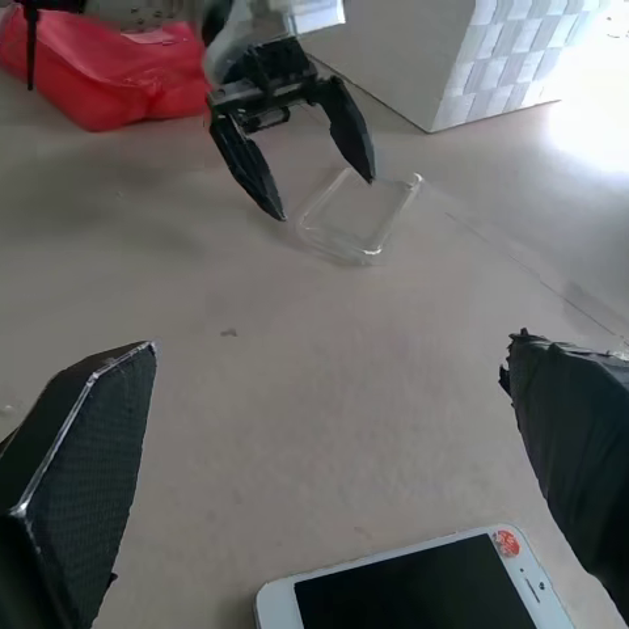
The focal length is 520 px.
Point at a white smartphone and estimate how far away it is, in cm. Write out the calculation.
Location: (473, 579)
Endpoints: (290, 577), (547, 577)
Size in the image = 547 - 290 = 257 px
True size ≈ 10.2 cm
Depth = focal length · true size / size in the image = 520 · 10.2 / 257 = 20.6 cm
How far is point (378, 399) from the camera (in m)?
0.261
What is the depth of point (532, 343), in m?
0.092
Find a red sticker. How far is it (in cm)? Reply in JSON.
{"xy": [505, 540], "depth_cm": 21.1}
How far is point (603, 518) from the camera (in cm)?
7.1
